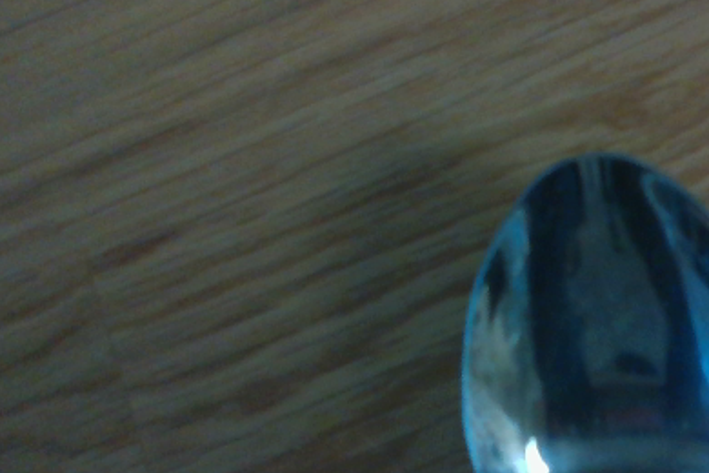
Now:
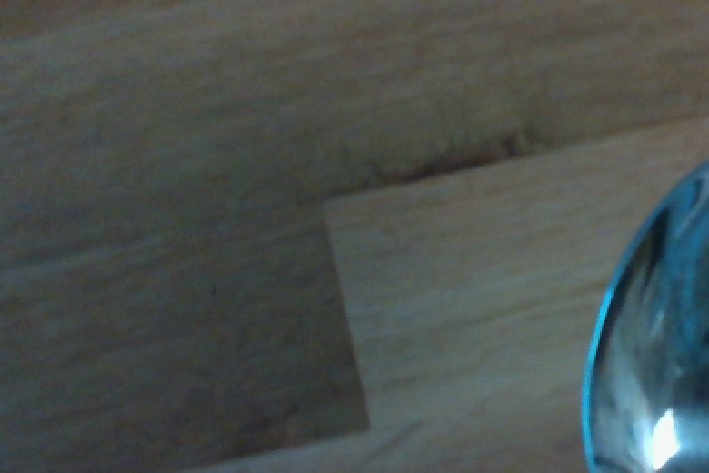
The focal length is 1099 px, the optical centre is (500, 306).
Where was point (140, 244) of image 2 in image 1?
out of view
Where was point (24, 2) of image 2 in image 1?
out of view
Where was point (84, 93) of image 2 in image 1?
out of view
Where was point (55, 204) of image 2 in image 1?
out of view
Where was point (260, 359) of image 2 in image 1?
out of view
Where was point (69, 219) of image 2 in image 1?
out of view
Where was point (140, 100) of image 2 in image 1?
out of view
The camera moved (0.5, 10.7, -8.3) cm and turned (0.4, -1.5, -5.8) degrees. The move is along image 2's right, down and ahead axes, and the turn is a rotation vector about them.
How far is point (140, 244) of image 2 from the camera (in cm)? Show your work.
Same point in image 1: out of view, so can't triangulate
Estimated depth ~ 22.5 cm
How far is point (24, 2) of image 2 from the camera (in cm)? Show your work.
Same point in image 1: out of view, so can't triangulate
Estimated depth ~ 23.4 cm
